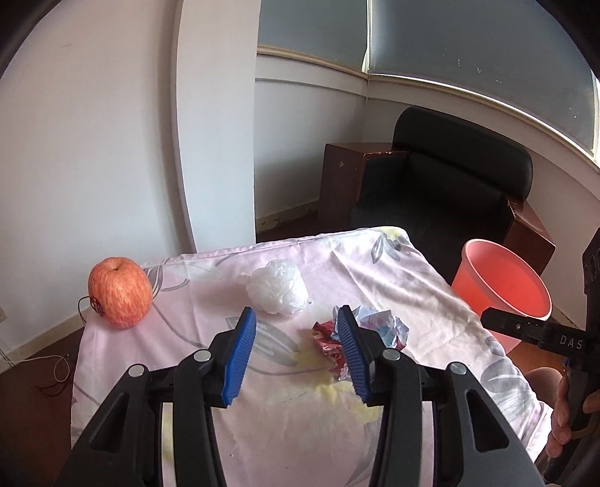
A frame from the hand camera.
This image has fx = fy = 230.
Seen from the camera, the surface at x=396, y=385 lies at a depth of 6.0 centimetres.
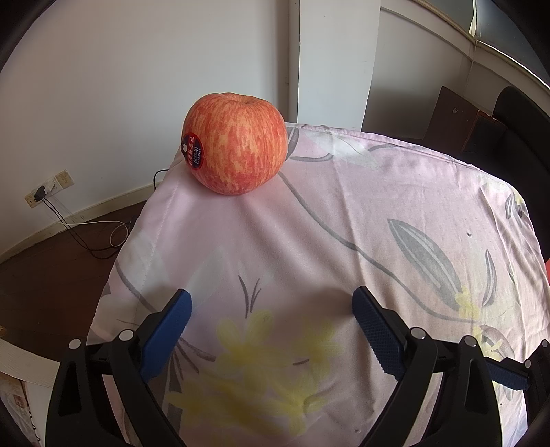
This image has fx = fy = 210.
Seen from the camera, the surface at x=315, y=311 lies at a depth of 11.2 centimetres.
